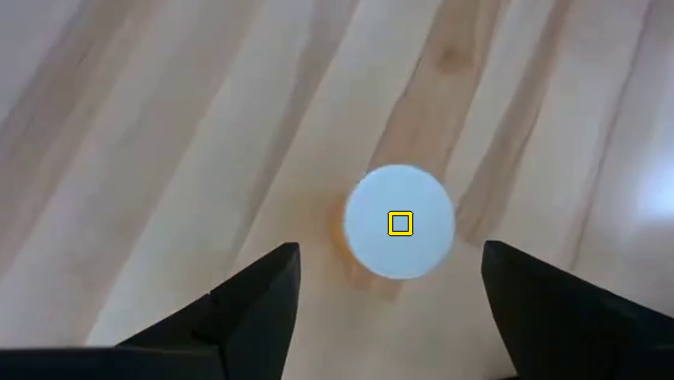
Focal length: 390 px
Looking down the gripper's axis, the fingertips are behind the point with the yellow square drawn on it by 4 centimetres.
